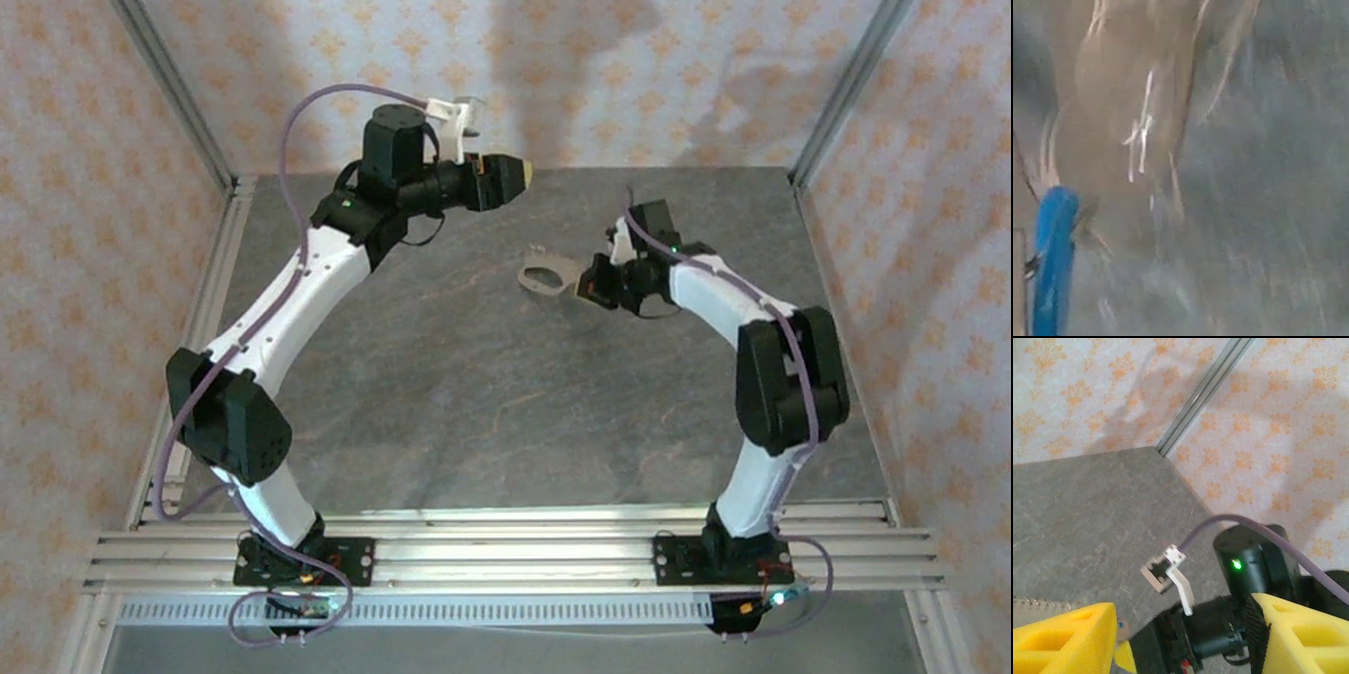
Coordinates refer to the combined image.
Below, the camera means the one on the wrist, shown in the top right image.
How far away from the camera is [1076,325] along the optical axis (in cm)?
18.9

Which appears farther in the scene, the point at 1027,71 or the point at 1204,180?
the point at 1027,71

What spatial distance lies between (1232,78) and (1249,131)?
1.4 centimetres

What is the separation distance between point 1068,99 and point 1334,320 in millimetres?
91

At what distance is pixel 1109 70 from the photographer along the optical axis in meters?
0.177

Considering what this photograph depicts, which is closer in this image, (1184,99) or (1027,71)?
(1184,99)

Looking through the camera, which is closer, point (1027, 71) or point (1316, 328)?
point (1316, 328)

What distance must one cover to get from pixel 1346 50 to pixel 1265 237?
0.152ft

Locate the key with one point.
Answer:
[1051, 290]

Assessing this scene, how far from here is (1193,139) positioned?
17.2 centimetres

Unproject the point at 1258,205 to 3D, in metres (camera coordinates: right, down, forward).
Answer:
(0.018, 0.009, 0.165)

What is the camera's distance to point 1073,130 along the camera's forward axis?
0.185 m

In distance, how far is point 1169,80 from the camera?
171 mm

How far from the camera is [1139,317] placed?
18.0cm

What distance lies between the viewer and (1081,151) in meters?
0.184

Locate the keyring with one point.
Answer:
(1122, 56)

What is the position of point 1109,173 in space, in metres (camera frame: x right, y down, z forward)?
(-0.020, 0.001, 0.179)

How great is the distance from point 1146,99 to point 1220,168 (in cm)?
2.6

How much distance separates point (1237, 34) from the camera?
16.6 centimetres
